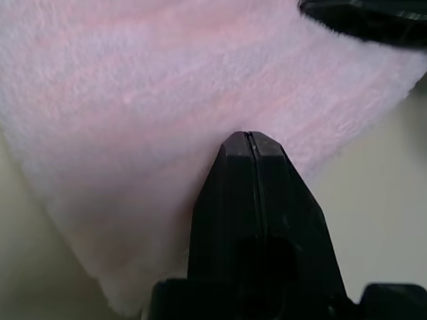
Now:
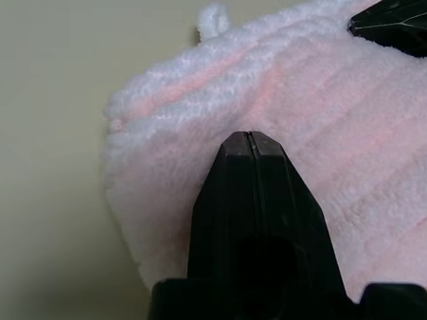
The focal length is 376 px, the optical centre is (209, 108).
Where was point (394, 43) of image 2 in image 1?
moved
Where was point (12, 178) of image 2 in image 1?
out of view
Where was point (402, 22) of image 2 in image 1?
moved
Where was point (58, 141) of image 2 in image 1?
out of view
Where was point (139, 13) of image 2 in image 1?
out of view
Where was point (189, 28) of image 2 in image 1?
out of view
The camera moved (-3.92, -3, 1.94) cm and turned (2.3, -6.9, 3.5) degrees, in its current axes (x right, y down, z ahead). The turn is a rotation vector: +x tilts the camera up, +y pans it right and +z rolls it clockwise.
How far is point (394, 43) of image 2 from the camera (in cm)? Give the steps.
In image 1: it moved, so can't triangulate
Estimated depth ~ 15.5 cm
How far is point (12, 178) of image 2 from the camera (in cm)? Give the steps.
In image 1: out of view, so can't triangulate
Estimated depth ~ 14.0 cm
